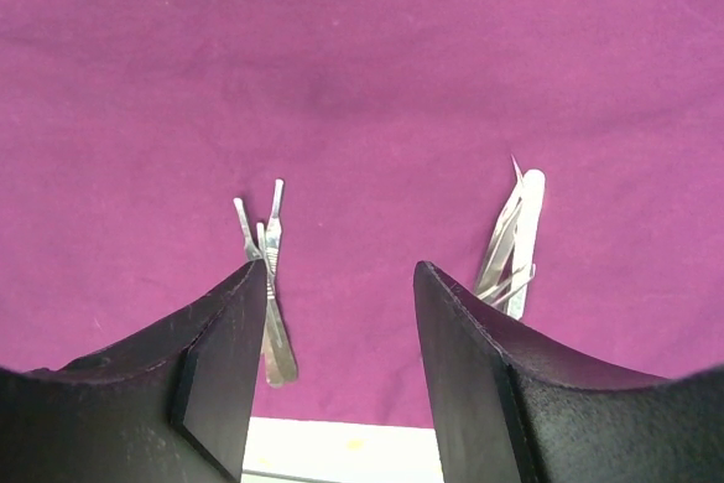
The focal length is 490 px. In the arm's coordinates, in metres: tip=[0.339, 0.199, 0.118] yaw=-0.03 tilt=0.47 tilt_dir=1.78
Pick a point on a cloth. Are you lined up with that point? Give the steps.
Cloth: at (145, 63)
Where the gripper would land: (366, 164)
Offset right in the picture ~ -0.107 m
Offset up in the picture ~ 0.049 m
Picture right, in the arm's axes = (cos(yaw), sin(yaw)) = (cos(-0.03), sin(-0.03)) = (1.000, -0.030)
Picture up, in the arm's axes = (-sin(yaw), cos(yaw)) = (0.030, 1.000)
Move = offset right * picture right + offset up * picture up = -0.107 * (1.000, -0.030) + 0.049 * (0.030, 1.000) = (-0.106, 0.052) m
Target = tip + move = (0.339, 0.199) + (-0.106, 0.052) = (0.233, 0.251) m
Length of the move = sqrt((-0.106)**2 + 0.052**2) = 0.118 m
Lined up (within 0.02 m)? 0.118 >= 0.02, so no
